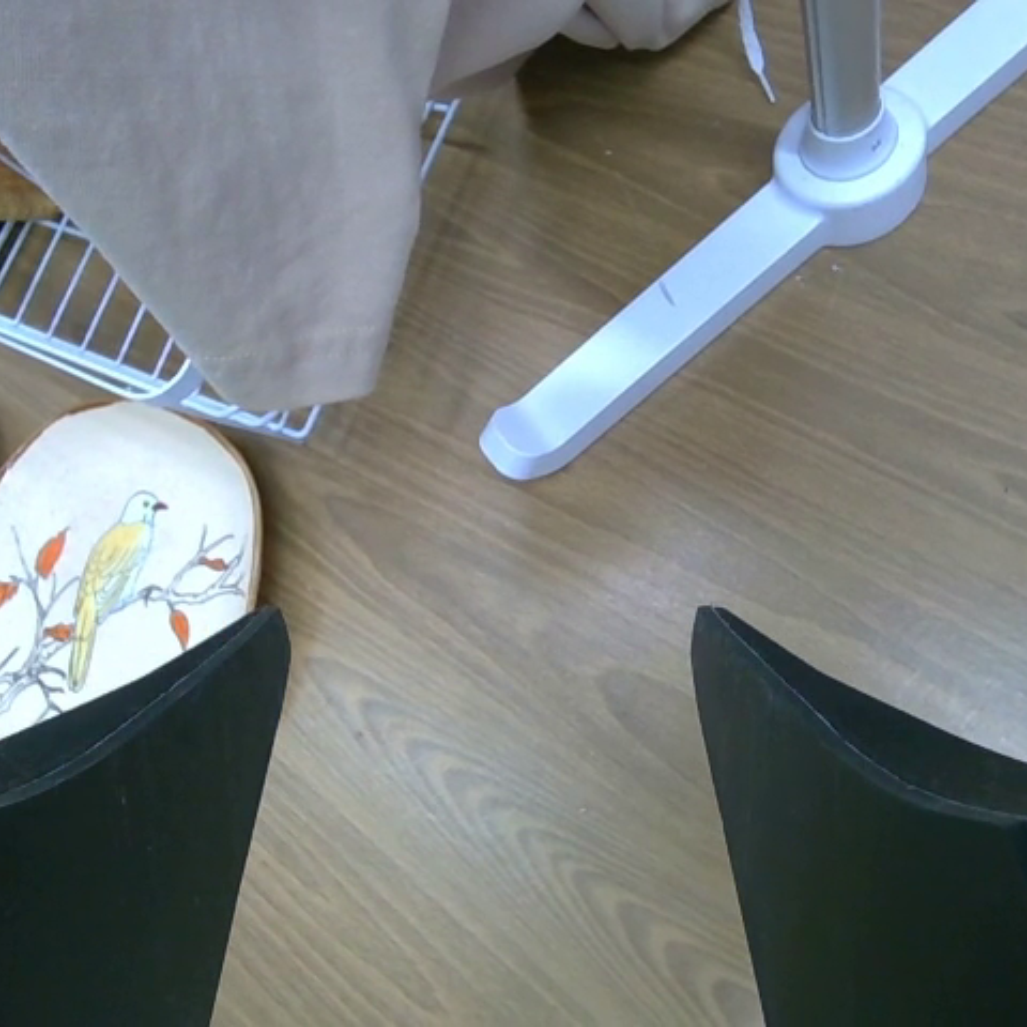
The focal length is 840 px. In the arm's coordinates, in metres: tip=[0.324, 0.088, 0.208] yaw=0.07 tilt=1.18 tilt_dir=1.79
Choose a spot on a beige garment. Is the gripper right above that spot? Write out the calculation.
Beige garment: at (225, 140)
Spot straight below the gripper: (673, 699)
Offset right in the picture ≈ -0.068 m
Offset up in the picture ≈ 0.124 m
Picture right, in the arm's axes = (cos(yaw), sin(yaw)) = (cos(0.07), sin(0.07)) = (0.998, 0.070)
Picture up, in the arm's axes = (-sin(yaw), cos(yaw)) = (-0.070, 0.998)
Move = offset right · picture right + offset up · picture up = -0.068 · (0.998, 0.070) + 0.124 · (-0.070, 0.998) = (-0.077, 0.119) m
Target = tip + move = (0.324, 0.088) + (-0.077, 0.119) = (0.247, 0.207) m
Distance to move = √((-0.077)² + 0.119²) = 0.142 m
Lined up (within 0.02 m)? 0.142 ≥ 0.02, so no
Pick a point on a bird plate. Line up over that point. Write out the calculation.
Bird plate: at (112, 546)
Spot straight below the gripper: (673, 699)
Offset right in the picture ≈ -0.279 m
Offset up in the picture ≈ 0.084 m
Picture right, in the arm's axes = (cos(yaw), sin(yaw)) = (cos(0.07), sin(0.07)) = (0.998, 0.070)
Picture up, in the arm's axes = (-sin(yaw), cos(yaw)) = (-0.070, 0.998)
Move = offset right · picture right + offset up · picture up = -0.279 · (0.998, 0.070) + 0.084 · (-0.070, 0.998) = (-0.284, 0.064) m
Target = tip + move = (0.324, 0.088) + (-0.284, 0.064) = (0.040, 0.152) m
Distance to move = √((-0.284)² + 0.064²) = 0.291 m
Already lined up (within 0.02 m)? 0.291 ≥ 0.02, so no
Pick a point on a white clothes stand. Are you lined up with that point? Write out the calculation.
White clothes stand: at (852, 148)
Spot straight below the gripper: (673, 699)
Offset right in the picture ≈ 0.087 m
Offset up in the picture ≈ 0.194 m
Picture right, in the arm's axes = (cos(yaw), sin(yaw)) = (cos(0.07), sin(0.07)) = (0.998, 0.070)
Picture up, in the arm's axes = (-sin(yaw), cos(yaw)) = (-0.070, 0.998)
Move = offset right · picture right + offset up · picture up = 0.087 · (0.998, 0.070) + 0.194 · (-0.070, 0.998) = (0.073, 0.200) m
Target = tip + move = (0.324, 0.088) + (0.073, 0.200) = (0.397, 0.288) m
Distance to move = √(0.073² + 0.200²) = 0.213 m
Lined up (within 0.02 m)? 0.213 ≥ 0.02, so no
